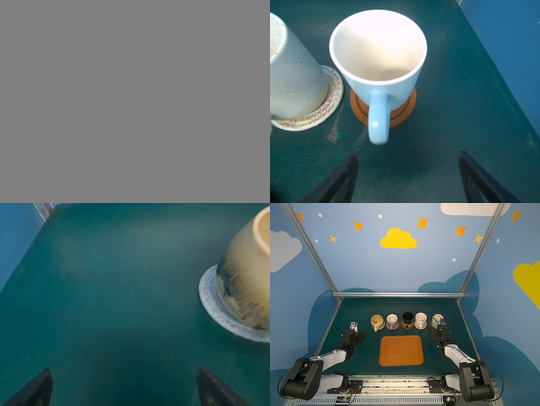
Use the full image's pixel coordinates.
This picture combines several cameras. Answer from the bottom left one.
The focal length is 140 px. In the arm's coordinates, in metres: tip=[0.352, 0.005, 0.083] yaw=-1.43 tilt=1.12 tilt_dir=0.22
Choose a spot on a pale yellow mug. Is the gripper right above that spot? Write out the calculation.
Pale yellow mug: pixel (254, 286)
Where the gripper would land: (132, 385)
Offset right in the image ≈ 0.101 m
Offset up in the image ≈ 0.048 m
Image right, in the arm's axes = (cos(yaw), sin(yaw)) = (cos(-1.43), sin(-1.43)) = (0.140, -0.990)
Image up, in the arm's axes = (-sin(yaw), cos(yaw)) = (0.990, 0.140)
Move = offset right · image right + offset up · image up = 0.101 · (0.140, -0.990) + 0.048 · (0.990, 0.140) = (0.062, -0.093) m
New position = tip + move = (0.352, 0.005) + (0.062, -0.093) = (0.414, -0.088) m
Length of the move = √(0.062² + (-0.093)²) = 0.112 m
Lined up (within 0.02 m)? 0.112 ≥ 0.02, so no
